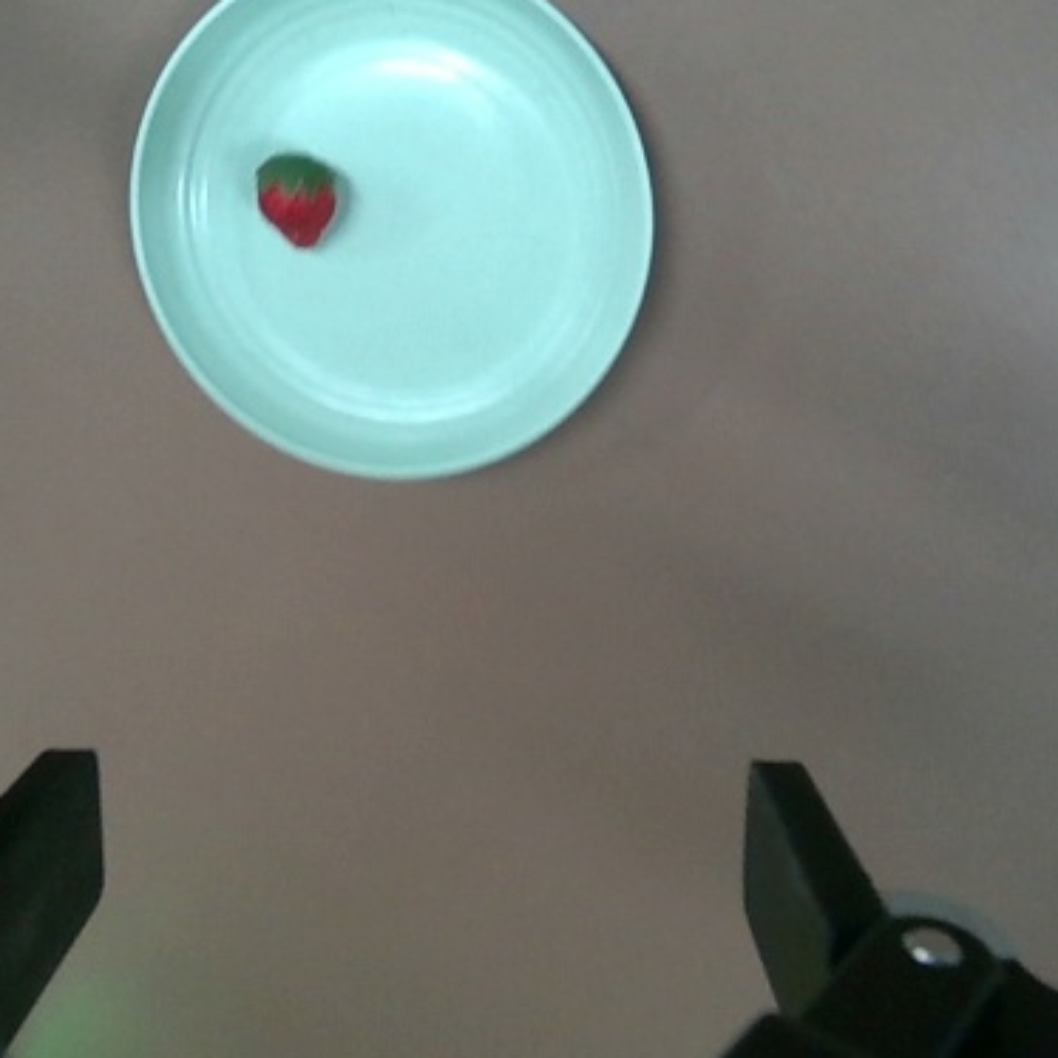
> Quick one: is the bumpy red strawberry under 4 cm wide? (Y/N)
Y.
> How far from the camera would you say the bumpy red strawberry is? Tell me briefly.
The bumpy red strawberry appears at a camera distance of 40.6 cm.
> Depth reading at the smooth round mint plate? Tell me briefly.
From the lens, the smooth round mint plate is about 44.3 cm away.
